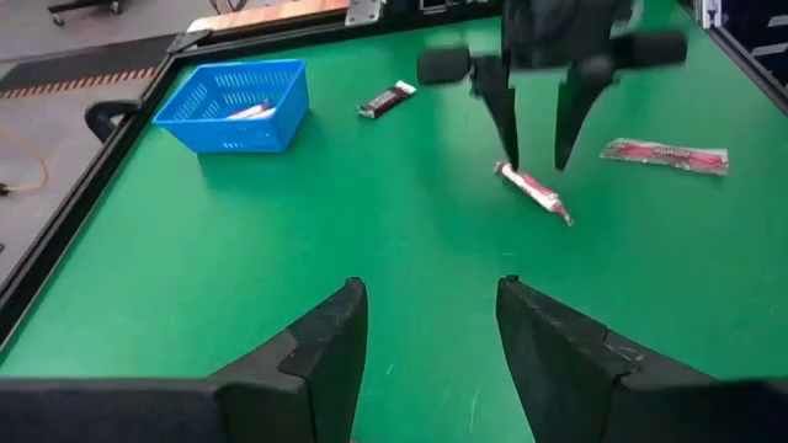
What distance separates the dark bar seen at (x=388, y=100) from the blue bin seen at (x=234, y=105), in inches? Return JSON.
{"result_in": 8.2}
Check whether the width of the blue bin is under 4.7 inches. Return JSON.
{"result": false}
Which is further off, the flat reddish wrapper or the blue bin? Return JSON.
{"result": "blue bin"}
